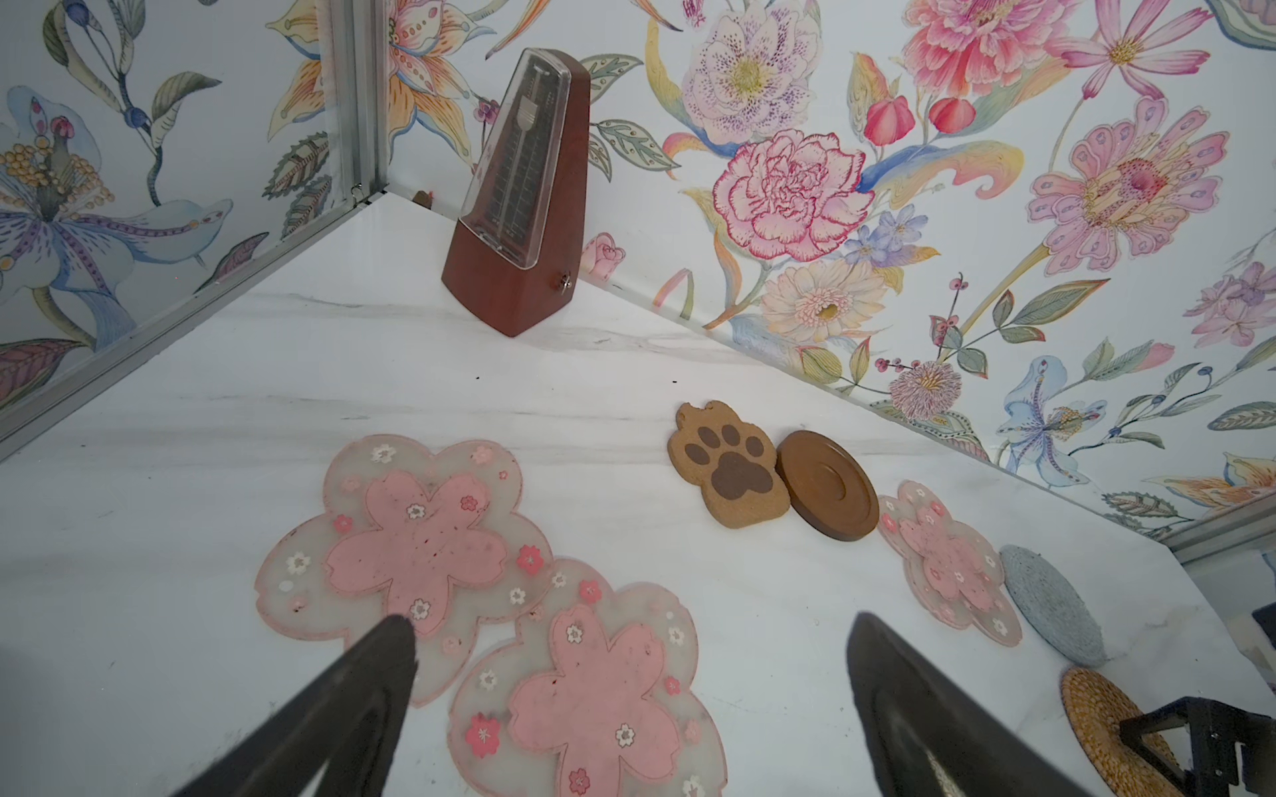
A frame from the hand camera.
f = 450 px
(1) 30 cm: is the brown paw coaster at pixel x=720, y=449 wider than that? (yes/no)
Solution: No.
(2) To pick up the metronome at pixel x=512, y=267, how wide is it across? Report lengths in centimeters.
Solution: 9.3 cm.
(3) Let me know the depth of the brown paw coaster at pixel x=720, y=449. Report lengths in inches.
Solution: 16.3 in.
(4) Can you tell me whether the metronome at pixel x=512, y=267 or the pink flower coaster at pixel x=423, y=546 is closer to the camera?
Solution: The pink flower coaster.
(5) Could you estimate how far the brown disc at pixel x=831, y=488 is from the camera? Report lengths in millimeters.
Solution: 435 mm.
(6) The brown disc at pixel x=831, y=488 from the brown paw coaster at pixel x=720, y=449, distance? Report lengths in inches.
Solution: 4.7 in.
